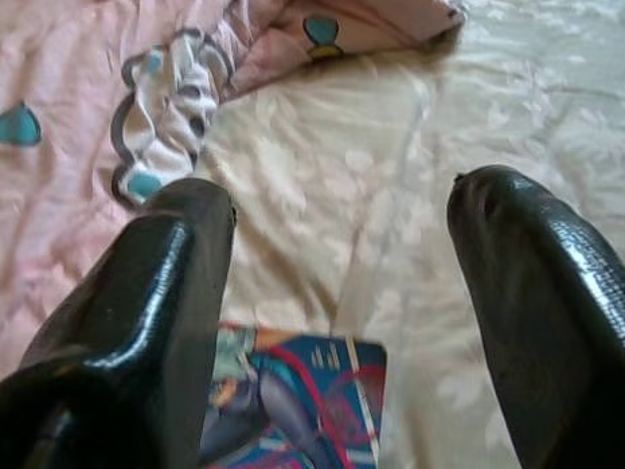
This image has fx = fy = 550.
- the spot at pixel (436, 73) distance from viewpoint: 636 mm
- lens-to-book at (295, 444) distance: 320 mm
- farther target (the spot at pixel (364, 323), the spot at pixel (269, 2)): The spot at pixel (269, 2)
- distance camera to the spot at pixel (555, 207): 73 mm
